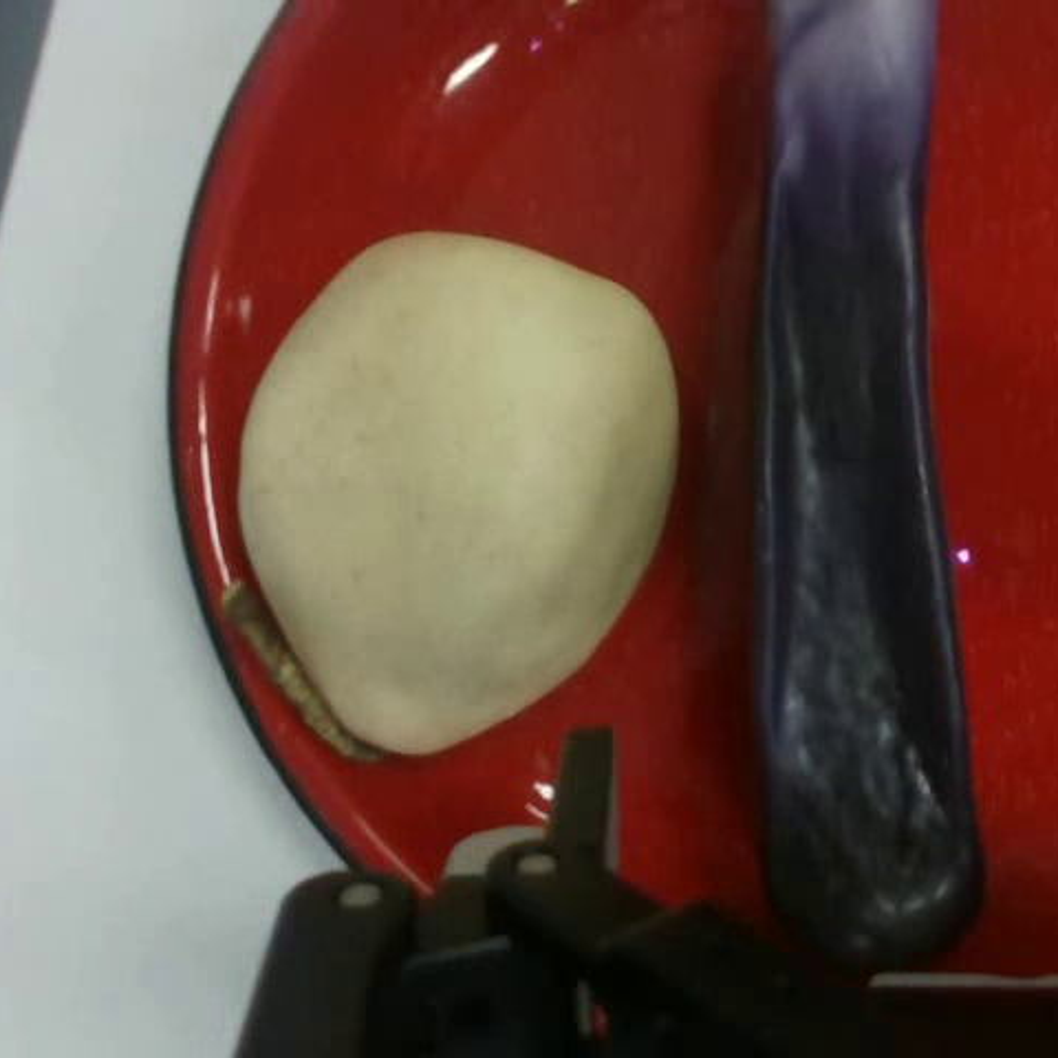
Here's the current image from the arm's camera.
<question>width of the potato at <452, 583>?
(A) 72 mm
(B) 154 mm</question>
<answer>A</answer>
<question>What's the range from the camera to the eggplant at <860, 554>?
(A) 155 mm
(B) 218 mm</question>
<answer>B</answer>
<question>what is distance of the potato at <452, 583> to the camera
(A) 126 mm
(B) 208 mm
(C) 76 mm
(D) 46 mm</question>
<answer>B</answer>
